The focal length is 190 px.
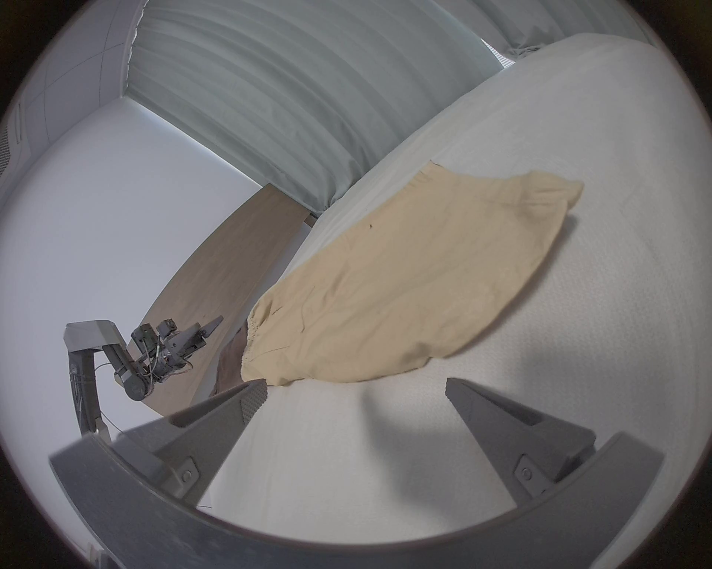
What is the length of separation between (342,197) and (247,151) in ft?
2.518

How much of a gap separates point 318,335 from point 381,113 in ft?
3.617

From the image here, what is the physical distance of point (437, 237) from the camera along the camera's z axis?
0.142m

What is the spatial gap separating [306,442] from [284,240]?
1190 millimetres

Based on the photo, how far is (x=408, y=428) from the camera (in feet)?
0.288

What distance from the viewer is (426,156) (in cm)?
34.5

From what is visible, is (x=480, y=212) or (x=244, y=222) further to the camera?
(x=244, y=222)

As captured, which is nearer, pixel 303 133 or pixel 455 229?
pixel 455 229

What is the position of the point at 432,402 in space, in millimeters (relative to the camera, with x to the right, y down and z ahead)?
(41, 62, 88)

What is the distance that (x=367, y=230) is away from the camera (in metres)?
0.287

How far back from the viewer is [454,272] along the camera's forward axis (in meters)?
0.104

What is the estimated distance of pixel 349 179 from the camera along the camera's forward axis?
1.092m

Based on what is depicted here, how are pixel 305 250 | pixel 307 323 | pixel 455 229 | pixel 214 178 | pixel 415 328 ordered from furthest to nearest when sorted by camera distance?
pixel 214 178 > pixel 305 250 > pixel 307 323 > pixel 455 229 > pixel 415 328

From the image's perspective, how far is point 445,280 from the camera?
10.5 centimetres

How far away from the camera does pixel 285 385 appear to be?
24.1 centimetres

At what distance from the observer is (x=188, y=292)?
760mm

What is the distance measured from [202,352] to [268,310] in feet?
2.191

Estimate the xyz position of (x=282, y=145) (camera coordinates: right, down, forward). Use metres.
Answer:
(-0.466, -0.888, 1.010)

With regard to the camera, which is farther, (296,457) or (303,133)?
(303,133)

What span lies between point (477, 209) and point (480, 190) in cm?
2.4

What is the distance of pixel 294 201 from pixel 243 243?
0.521 metres

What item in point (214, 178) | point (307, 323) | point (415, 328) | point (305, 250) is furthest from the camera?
point (214, 178)

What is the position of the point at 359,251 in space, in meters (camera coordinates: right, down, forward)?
(0.006, -0.044, 0.251)
